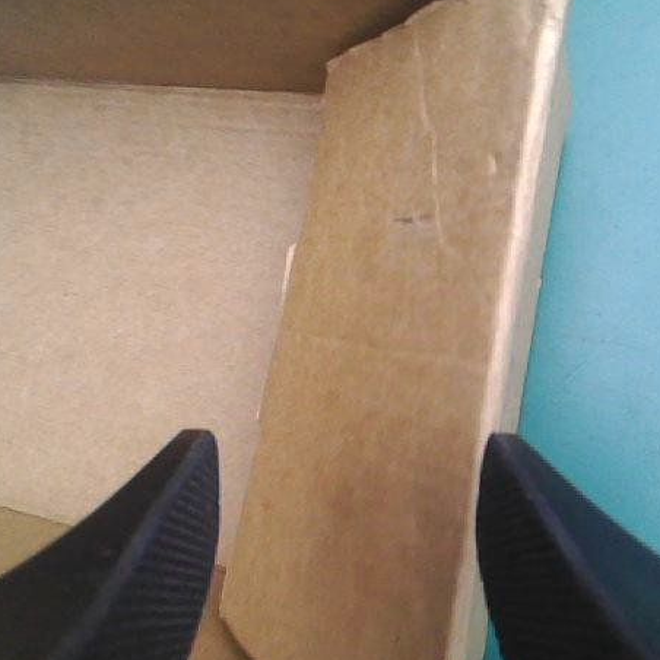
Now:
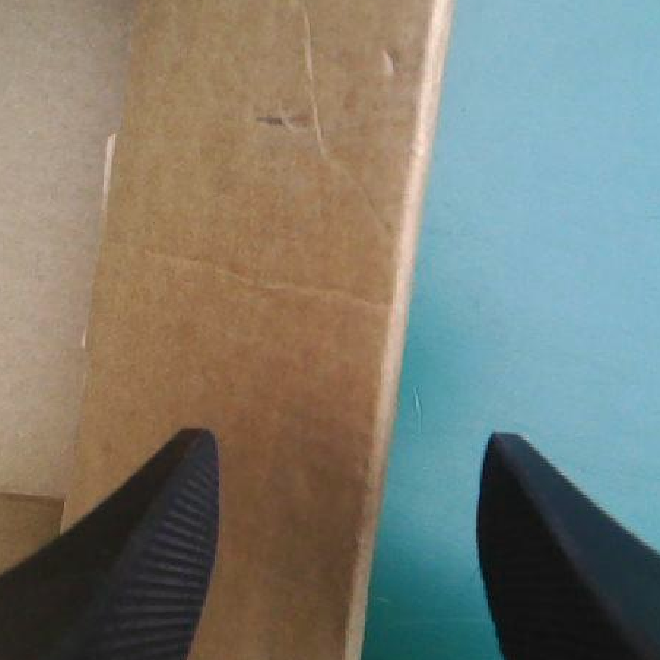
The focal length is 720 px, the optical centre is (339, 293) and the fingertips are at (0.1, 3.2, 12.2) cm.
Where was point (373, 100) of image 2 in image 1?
[480, 194]
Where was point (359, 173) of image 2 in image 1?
[468, 255]
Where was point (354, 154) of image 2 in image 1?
[464, 240]
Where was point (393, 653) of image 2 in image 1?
out of view
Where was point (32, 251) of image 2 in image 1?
[227, 346]
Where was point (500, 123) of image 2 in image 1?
[648, 237]
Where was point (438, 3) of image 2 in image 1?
[532, 112]
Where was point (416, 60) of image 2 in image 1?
[514, 159]
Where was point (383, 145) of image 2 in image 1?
[486, 230]
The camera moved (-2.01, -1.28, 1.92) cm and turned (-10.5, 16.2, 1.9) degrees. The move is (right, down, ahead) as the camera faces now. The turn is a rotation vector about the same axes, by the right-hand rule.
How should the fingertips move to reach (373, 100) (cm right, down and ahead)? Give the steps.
Match in image 1: (480, 194)
Lens distortion: small
Corrected for the turn = (480, 194) rotated by (10.5, -16.2, -1.9) degrees = (270, 55)
Parallax in x = 270 - 373 = -103 px
Pixels from centre = 270 - 339 = -69 px
Depth = (focal length × move right - pixels from centre × move ahead) / parallax = (720 × (-2.01) - (-69) × 1.92) / (-103) = (-1447.2 - (-132.48)) / (-103) = -1314.72 / (-103) = 12.8 cm
Right of the camera = (x - centre x) × depth / focal length = (373 - 339) × 12.8 / 720 = 0.6 cm
Down from the camera = (y - centre y) × depth / focal length = (100 - 293) × 12.8 / 720 = -3.4 cm
From the fingertips = (right, down, depth) - fingertips = (0.6, -3.4, 12.8) - (0.1, 3.2, 12.2) = (0.5, -6.6, 0.6) cm
Is that point where the fingertips would close? no
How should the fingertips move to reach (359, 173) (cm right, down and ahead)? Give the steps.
Match in image 1: (468, 255)
Lens distortion: small
Corrected for the turn = (468, 255) rotated by (10.5, -16.2, -1.9) degrees = (259, 119)
Parallax in x = 259 - 359 = -100 px
Pixels from centre = 259 - 339 = -80 px
Depth = (focal length × move right - pixels from centre × move ahead) / parallax = (720 × (-2.01) - (-80) × 1.92) / (-100) = (-1447.2 - (-153.6)) / (-100) = -1293.6 / (-100) = 12.9 cm
Right of the camera = (x - centre x) × depth / focal length = (359 - 339) × 12.9 / 720 = 0.4 cm
Down from the camera = (y - centre y) × depth / focal length = (173 - 293) × 12.9 / 720 = -2.1 cm
From the fingertips = (right, down, depth) - fingertips = (0.4, -2.1, 12.9) - (0.1, 3.2, 12.2) = (0.3, -5.3, 0.7) cm
Is that point where the fingertips would close? no
